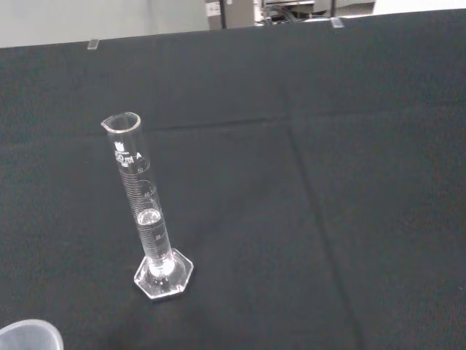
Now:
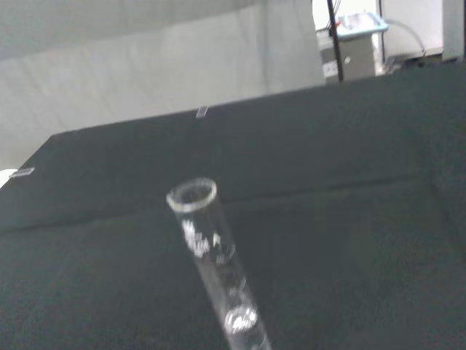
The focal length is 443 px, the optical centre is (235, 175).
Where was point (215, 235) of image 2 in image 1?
[138, 153]
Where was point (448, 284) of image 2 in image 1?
[294, 196]
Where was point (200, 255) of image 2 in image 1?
[126, 166]
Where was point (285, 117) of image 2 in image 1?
[175, 58]
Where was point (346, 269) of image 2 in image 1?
[223, 187]
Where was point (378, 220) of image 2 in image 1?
[249, 151]
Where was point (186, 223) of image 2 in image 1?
[117, 144]
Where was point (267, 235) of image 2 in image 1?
[161, 161]
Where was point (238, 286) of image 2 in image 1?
[150, 191]
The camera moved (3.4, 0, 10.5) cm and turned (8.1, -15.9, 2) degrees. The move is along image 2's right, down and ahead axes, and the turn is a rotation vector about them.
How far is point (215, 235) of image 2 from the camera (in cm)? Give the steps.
In image 1: (138, 153)
Lens distortion: small
With the camera's turn undone = (138, 153) rotated by (-8.1, 15.9, -2) degrees = (263, 217)
Shift in x = 263 - 215 = 48 px
Pixels from centre = 263 - 235 = 28 px
Depth = (focal length * move right - pixels from centre * move ahead) / shift = (443 * 3.4 - 28 * 10.5) / 48 = (1506.2 - 294) / 48 = 1212.2 / 48 = 25.3 cm
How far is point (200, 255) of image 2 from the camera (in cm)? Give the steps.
In image 1: (126, 166)
Lens distortion: small
With the camera's turn undone = (126, 166) rotated by (-8.1, 15.9, -2) degrees = (252, 230)
Shift in x = 252 - 200 = 52 px
Pixels from centre = 252 - 235 = 17 px
Depth = (focal length * move right - pixels from centre * move ahead) / shift = (443 * 3.4 - 17 * 10.5) / 52 = (1506.2 - 178.5) / 52 = 1327.7 / 52 = 25.5 cm
